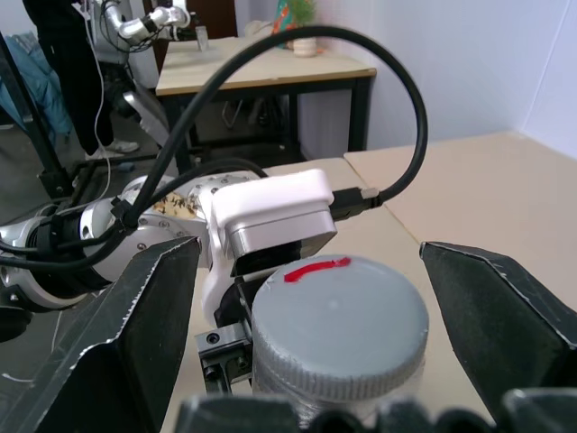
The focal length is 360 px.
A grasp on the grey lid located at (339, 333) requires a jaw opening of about 4.5 centimeters.
